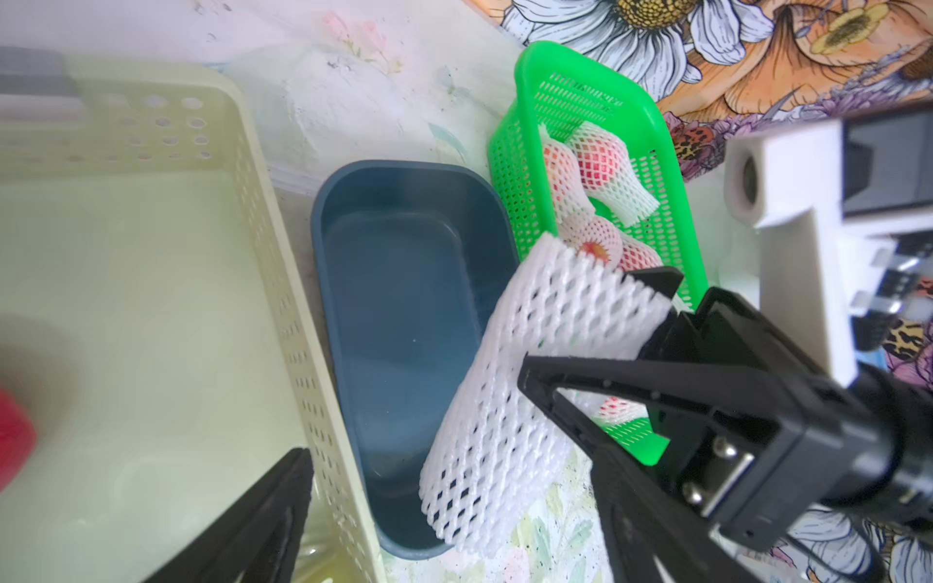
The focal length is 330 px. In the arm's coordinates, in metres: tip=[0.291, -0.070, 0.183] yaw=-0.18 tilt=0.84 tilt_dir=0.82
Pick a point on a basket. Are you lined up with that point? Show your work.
Basket: at (144, 239)
Going straight down, the gripper lands at: (354, 411)
Error right in the image ≈ -0.120 m
Error up in the image ≈ 0.096 m
Image right, in the arm's axes = (cos(yaw), sin(yaw)) = (cos(-0.18), sin(-0.18)) = (0.984, -0.179)
Image up, in the arm's axes = (-sin(yaw), cos(yaw)) = (0.179, 0.984)
Move = error right · image right + error up · image up = -0.120 · (0.984, -0.179) + 0.096 · (0.179, 0.984) = (-0.101, 0.116) m
Goal = tip + move = (0.291, -0.070) + (-0.101, 0.116) = (0.190, 0.046) m
Length of the move = √((-0.101)² + 0.116²) = 0.154 m
Lined up (within 0.02 m)? 0.154 ≥ 0.02, so no
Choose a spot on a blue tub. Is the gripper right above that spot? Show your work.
Blue tub: at (416, 256)
Going straight down, the gripper lands at: (354, 411)
Error right in the image ≈ 0.064 m
Error up in the image ≈ 0.114 m
Image right, in the arm's axes = (cos(yaw), sin(yaw)) = (cos(-0.18), sin(-0.18)) = (0.984, -0.179)
Image up, in the arm's axes = (-sin(yaw), cos(yaw)) = (0.179, 0.984)
Move = error right · image right + error up · image up = 0.064 · (0.984, -0.179) + 0.114 · (0.179, 0.984) = (0.083, 0.101) m
Goal = tip + move = (0.291, -0.070) + (0.083, 0.101) = (0.374, 0.031) m
Length of the move = √(0.083² + 0.101²) = 0.131 m
Lined up (within 0.02 m)? 0.131 ≥ 0.02, so no
